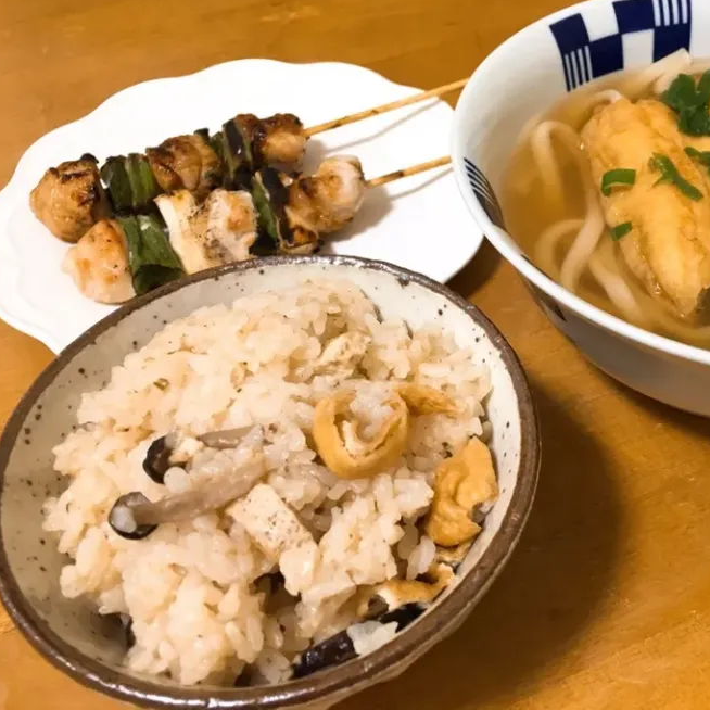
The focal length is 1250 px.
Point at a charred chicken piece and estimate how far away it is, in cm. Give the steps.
Location: (70, 199)
Opposite edges: (55, 236), (89, 154)
Span in the image = √((89 - 55)² + (236 - 154)²) = 89 px
True span ≈ 2.9 cm
Depth = focal length · true span / span in the image = 1250 · 2.9 / 89 = 40.7 cm
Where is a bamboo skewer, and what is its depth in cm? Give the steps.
Location: (383, 109)
Opposite edges: (305, 132), (466, 83)
Span in the image = √((466 - 305)² + (132 - 83)²) = 168 px
True span ≈ 5.9 cm
Depth = focal length · true span / span in the image = 1250 · 5.9 / 168 = 43.9 cm
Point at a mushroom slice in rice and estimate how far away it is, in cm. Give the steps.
Location: (189, 502)
Opposite edges: (113, 529), (266, 464)
Span in the image = √((266 - 113)² + (529 - 464)²) = 166 px
True span ≈ 3.9 cm
Depth = focal length · true span / span in the image = 1250 · 3.9 / 166 = 29.4 cm
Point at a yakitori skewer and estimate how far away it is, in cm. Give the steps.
Location: (180, 165)
Opposite edges: (30, 207), (464, 84)
Span in the image = √((464 - 30)² + (207 - 84)²) = 451 px
True span ≈ 15.2 cm
Depth = focal length · true span / span in the image = 1250 · 15.2 / 451 = 42.1 cm
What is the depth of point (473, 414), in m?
0.32
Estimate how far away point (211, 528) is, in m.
0.29
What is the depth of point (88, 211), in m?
0.40
